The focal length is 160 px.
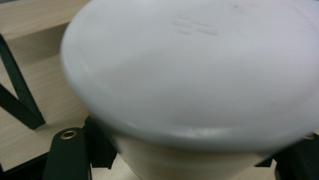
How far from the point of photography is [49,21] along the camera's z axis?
231mm

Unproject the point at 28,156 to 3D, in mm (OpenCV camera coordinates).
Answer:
(-105, 53, 130)

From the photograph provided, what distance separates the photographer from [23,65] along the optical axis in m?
0.182

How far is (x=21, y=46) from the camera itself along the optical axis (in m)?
0.198

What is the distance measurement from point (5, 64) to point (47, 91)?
63mm

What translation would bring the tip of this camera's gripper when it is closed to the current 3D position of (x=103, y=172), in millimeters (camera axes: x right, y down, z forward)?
(-51, 54, 7)

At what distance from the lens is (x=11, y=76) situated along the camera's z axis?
6.69 inches

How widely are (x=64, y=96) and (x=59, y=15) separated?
0.498ft

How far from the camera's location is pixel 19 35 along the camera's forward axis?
20.9cm

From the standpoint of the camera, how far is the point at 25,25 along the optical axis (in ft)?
0.726

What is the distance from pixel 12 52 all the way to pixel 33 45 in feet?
0.075

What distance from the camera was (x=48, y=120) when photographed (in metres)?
0.148

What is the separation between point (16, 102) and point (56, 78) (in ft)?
0.223

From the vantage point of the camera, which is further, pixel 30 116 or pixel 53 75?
pixel 53 75

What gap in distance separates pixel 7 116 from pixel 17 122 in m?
0.011

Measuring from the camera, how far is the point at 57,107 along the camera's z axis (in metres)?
0.156

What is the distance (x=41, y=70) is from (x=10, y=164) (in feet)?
0.319

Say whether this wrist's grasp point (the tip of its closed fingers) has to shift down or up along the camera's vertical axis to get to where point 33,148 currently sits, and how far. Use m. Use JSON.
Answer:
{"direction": "down", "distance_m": 0.041}

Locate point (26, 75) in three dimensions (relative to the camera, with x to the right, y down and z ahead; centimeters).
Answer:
(-14.3, -1.6, 17.4)

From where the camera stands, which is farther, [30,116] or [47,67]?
[47,67]

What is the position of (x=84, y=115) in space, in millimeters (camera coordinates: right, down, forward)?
(-71, 24, 155)

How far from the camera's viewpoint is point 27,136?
0.453 ft

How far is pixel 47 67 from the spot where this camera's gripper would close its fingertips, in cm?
15.7
